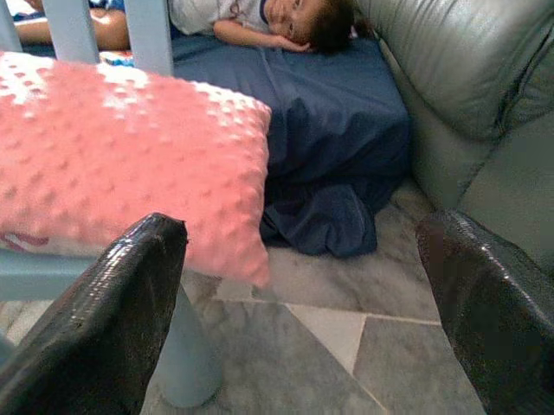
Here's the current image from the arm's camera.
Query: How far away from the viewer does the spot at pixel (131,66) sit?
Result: 70.1 cm.
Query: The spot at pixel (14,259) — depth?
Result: 26.8 cm.
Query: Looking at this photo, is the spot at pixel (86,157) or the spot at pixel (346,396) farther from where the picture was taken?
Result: The spot at pixel (346,396).
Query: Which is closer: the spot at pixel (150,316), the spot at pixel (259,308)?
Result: The spot at pixel (150,316).
